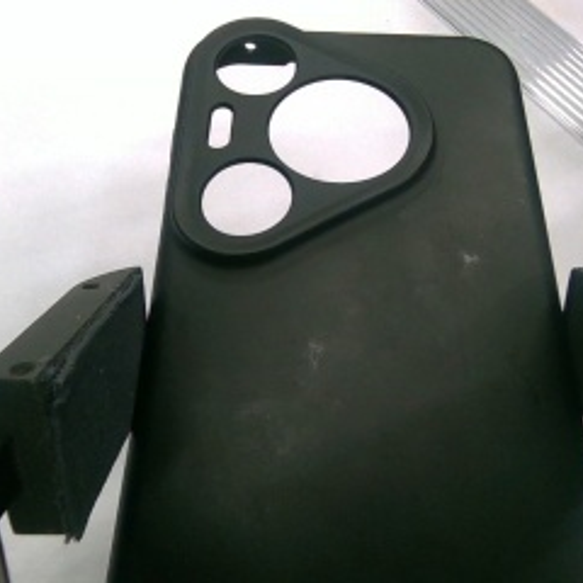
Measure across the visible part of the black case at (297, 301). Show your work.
Real size ~ 6.6 cm
Edges: (154, 301), (557, 301)
Apparent size = 557 - 154 = 403 px
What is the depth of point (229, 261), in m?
0.09
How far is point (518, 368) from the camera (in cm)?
8.1
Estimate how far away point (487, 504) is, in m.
0.07
